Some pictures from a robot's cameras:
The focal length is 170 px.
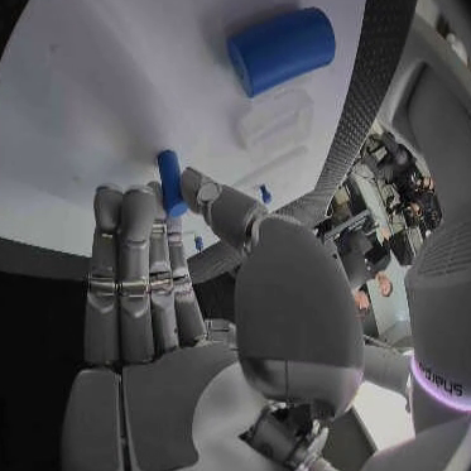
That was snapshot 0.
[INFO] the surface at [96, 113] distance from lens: 2.9 inches
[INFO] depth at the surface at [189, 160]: 5.9 inches
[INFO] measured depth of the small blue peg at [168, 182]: 4.5 inches
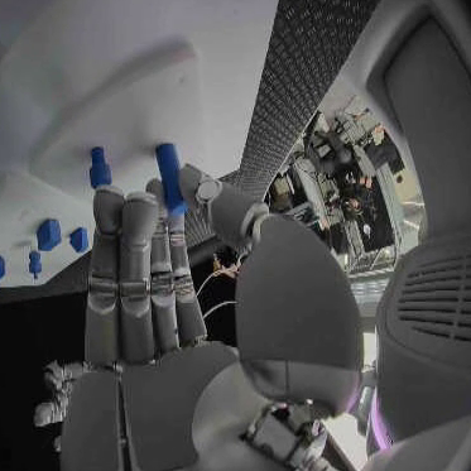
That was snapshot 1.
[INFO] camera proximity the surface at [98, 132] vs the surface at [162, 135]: The surface at [98, 132]
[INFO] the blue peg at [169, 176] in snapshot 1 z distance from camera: 4.0 inches
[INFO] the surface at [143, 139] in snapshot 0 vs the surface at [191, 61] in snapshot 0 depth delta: 1.1 inches
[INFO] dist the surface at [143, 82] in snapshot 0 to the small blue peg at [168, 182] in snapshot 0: 2.3 inches
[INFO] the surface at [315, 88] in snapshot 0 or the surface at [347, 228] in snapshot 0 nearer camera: The surface at [315, 88] in snapshot 0
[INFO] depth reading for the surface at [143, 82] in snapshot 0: 3.1 inches
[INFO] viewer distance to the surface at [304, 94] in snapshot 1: 5.9 inches
